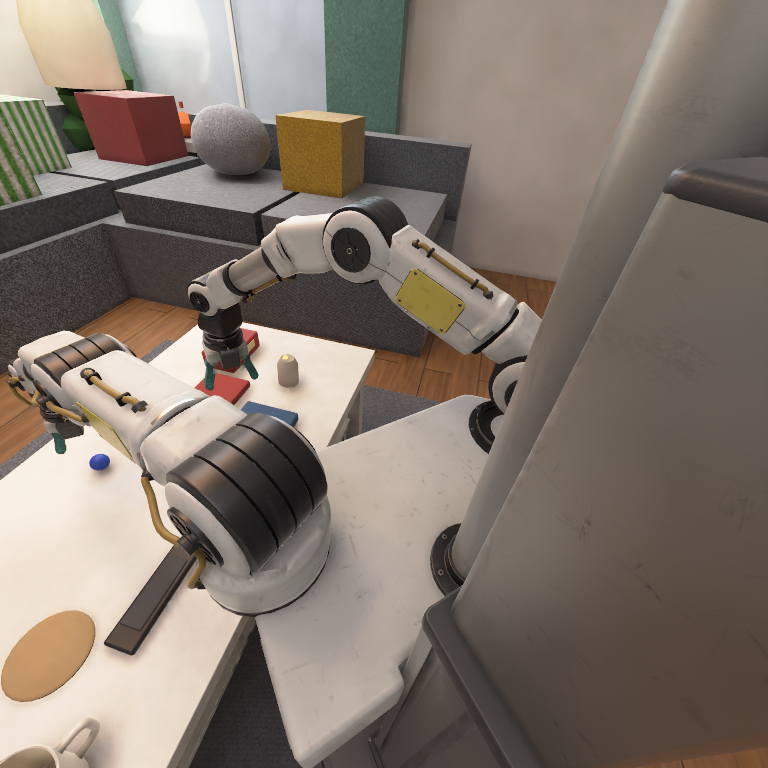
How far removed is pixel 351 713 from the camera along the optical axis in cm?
29.1

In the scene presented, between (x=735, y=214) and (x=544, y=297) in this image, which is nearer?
(x=735, y=214)

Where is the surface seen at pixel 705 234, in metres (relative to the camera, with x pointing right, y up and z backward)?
(0.061, 0.028, -0.070)

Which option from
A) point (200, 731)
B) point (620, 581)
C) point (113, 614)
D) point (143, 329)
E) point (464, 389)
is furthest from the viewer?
point (143, 329)

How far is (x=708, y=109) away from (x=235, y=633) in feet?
2.653

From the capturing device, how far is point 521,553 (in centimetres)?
14.8

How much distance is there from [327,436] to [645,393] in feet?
2.984

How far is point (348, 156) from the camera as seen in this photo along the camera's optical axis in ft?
6.627

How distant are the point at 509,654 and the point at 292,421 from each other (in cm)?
83.6

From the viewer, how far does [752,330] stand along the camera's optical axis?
2.67 inches

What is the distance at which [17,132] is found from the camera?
74.62 inches

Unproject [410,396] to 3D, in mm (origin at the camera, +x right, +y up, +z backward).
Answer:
(124, -58, -1721)

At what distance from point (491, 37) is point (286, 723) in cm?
297.6

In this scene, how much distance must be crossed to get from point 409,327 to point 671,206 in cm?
183.4

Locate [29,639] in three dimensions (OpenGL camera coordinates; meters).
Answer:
(-0.571, -0.412, -0.594)

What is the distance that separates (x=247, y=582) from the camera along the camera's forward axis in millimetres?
297

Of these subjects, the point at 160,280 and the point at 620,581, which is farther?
the point at 160,280

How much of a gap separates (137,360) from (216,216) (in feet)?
5.728

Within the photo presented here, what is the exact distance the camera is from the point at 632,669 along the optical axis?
11.5cm

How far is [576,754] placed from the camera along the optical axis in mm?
155

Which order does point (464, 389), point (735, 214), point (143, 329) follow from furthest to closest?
1. point (143, 329)
2. point (464, 389)
3. point (735, 214)

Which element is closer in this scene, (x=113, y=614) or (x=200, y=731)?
(x=113, y=614)

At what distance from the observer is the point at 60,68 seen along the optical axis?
7.050 ft
